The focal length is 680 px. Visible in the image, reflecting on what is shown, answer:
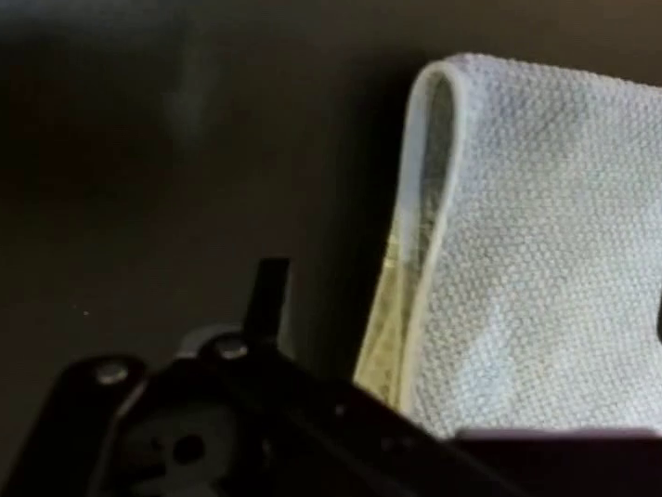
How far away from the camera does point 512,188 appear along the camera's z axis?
0.768ft

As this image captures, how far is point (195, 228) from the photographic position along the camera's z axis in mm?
187

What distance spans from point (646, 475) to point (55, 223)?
138 mm

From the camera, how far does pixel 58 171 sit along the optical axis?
6.46 inches

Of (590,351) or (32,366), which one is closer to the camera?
(32,366)

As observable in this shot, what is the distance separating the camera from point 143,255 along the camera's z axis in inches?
7.11

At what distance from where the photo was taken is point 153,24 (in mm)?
165

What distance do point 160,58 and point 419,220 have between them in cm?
9.1

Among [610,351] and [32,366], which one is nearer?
[32,366]

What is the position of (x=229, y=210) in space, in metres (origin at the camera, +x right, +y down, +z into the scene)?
(-0.028, -0.011, 0.191)

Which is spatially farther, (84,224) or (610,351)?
(610,351)

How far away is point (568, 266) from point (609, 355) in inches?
2.44

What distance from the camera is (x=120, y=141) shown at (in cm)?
17.0

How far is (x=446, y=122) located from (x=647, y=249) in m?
0.140

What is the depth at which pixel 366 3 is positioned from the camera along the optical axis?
0.195m

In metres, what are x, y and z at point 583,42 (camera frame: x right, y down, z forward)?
(0.094, -0.077, 0.247)

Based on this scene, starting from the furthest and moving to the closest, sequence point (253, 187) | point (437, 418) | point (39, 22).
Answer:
point (437, 418) → point (253, 187) → point (39, 22)

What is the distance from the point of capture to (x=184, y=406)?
0.113m

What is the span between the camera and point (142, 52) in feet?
0.544

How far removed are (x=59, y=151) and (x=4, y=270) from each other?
0.031m

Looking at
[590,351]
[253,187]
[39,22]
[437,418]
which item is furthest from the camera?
[590,351]

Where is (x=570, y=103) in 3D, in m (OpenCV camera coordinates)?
(0.084, -0.051, 0.235)
